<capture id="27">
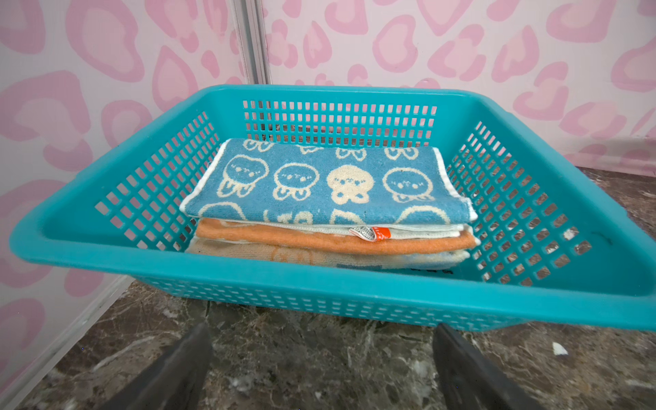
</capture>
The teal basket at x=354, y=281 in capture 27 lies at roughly 115 mm from the camera.
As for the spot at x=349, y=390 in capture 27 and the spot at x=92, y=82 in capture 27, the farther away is the spot at x=92, y=82 in capture 27.
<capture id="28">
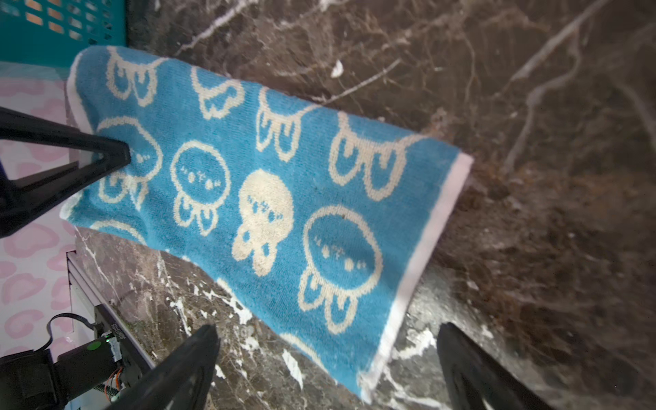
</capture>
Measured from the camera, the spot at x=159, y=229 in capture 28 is 182 mm away.
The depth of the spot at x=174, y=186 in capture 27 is 239 mm.
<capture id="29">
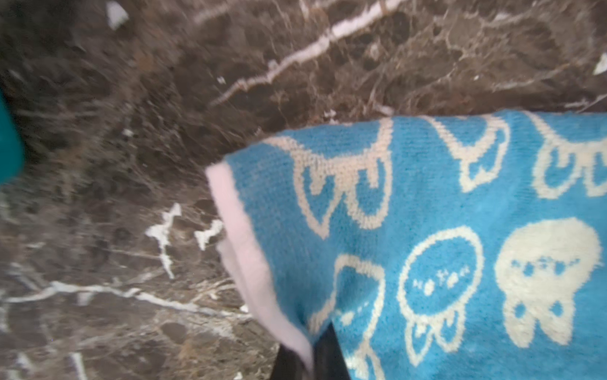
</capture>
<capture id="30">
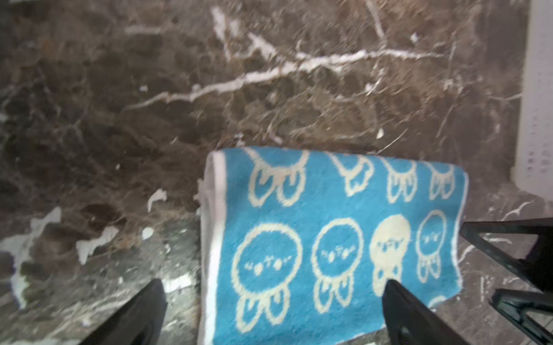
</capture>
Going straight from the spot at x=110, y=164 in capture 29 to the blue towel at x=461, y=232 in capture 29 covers 180 mm.
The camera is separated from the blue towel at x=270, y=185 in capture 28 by 146 mm.
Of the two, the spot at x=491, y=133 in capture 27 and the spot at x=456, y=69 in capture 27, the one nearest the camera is the spot at x=491, y=133 in capture 27.
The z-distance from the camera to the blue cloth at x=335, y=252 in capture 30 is 173 mm.
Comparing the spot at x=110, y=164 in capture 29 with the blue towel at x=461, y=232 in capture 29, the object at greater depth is the spot at x=110, y=164 in capture 29.
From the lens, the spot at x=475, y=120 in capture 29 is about 98 mm away.
